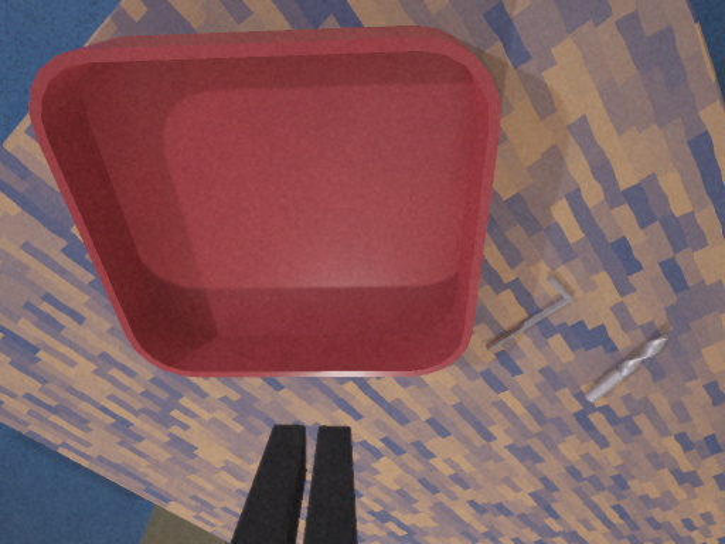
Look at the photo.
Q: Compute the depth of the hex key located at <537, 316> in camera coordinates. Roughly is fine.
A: I'd estimate 38 cm.
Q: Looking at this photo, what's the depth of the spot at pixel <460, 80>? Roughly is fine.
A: Looks like 28 cm.
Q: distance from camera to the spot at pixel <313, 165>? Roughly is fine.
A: Around 31 cm.
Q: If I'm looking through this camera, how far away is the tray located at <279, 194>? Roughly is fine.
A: 33 cm.
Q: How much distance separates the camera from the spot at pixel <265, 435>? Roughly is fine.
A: The depth is 50 cm.
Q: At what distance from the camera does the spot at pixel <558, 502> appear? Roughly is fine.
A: Depth: 56 cm.
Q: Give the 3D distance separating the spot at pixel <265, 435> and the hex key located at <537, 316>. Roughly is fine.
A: Somewhere around 31 cm.
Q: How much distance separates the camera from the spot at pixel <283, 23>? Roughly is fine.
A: The spot at pixel <283, 23> sits about 27 cm away.
